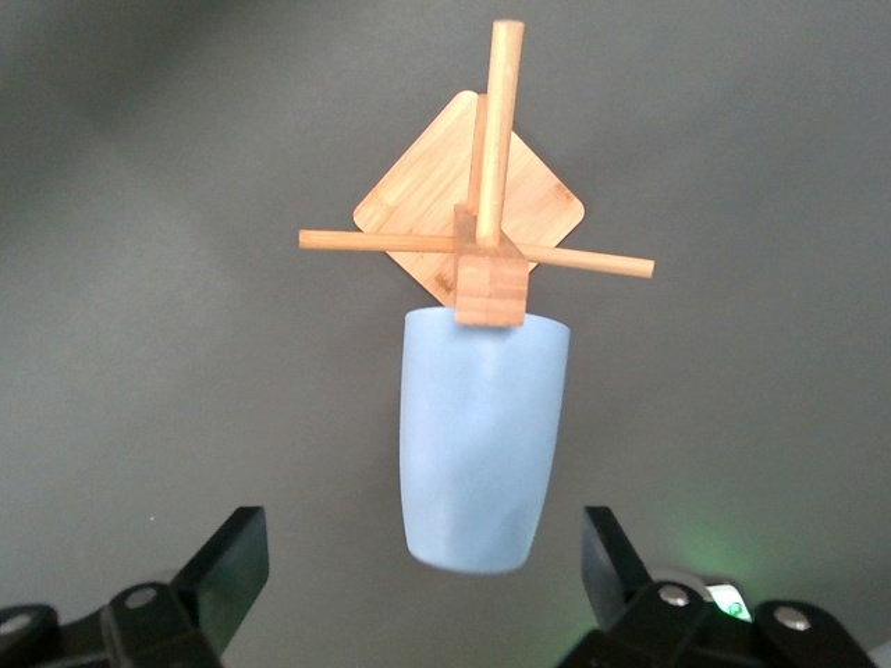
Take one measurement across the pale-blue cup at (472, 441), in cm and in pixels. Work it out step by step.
Actual size: about 6.7 cm
Endpoints: (400, 435), (552, 448)
Apparent size = sqrt((552 - 400)^2 + (448 - 435)^2) = 153 px
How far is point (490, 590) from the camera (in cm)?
64.2
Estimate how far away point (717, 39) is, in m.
0.478
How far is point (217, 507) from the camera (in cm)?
61.0
